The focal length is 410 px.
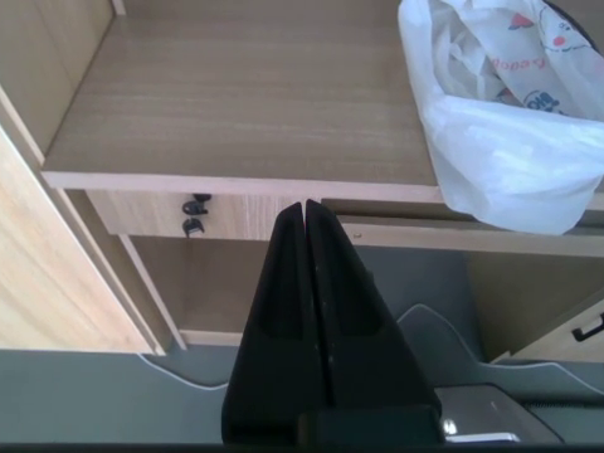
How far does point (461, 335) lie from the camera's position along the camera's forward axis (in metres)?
1.148

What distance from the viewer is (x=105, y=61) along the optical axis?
57.1cm

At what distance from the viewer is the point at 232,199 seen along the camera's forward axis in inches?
20.28

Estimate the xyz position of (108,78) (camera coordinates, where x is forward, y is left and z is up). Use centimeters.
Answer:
(54.9, 26.5, 20.2)

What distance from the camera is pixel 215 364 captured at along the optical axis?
3.499ft

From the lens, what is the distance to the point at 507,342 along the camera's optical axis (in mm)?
1030

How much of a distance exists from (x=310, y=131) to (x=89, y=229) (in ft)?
1.120

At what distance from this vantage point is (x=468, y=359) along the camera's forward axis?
1119mm

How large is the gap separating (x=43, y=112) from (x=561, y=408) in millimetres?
1266

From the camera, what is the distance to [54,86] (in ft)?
1.570

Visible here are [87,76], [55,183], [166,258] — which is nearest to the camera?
[55,183]

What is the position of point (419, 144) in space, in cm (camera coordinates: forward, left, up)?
(51.8, -14.0, 9.8)

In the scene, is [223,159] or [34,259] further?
[34,259]

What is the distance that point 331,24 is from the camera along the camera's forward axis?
0.671 m

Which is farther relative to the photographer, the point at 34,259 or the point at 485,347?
the point at 485,347

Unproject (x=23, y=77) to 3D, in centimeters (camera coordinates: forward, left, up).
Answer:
(41.5, 29.5, 15.8)

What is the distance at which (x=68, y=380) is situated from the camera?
1006 mm

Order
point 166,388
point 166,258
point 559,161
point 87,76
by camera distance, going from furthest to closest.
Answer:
point 166,388
point 166,258
point 87,76
point 559,161

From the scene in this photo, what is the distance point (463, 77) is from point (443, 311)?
0.753 m

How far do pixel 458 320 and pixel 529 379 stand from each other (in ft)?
0.702

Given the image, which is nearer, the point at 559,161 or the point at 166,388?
the point at 559,161

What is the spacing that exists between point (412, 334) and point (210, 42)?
89.3 cm

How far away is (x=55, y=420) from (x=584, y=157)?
1.142m
